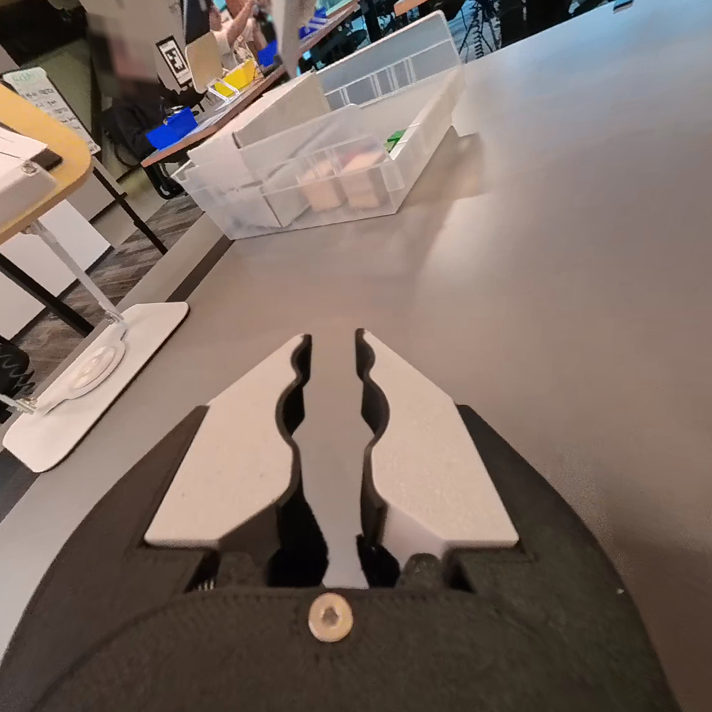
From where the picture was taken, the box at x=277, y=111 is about 41 centimetres away.
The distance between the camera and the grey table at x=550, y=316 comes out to 21 centimetres.
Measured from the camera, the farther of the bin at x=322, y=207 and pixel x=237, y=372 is the bin at x=322, y=207.
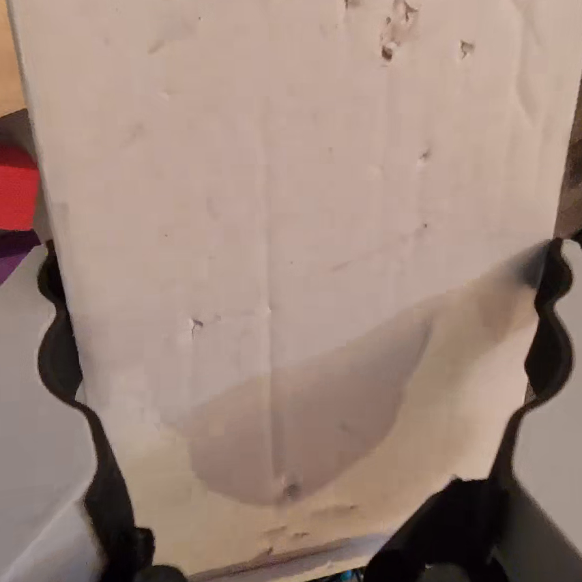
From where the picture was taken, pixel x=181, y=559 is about 13 centimetres away.
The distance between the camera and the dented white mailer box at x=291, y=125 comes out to 10 centimetres.
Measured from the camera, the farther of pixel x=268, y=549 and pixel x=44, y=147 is pixel x=268, y=549.
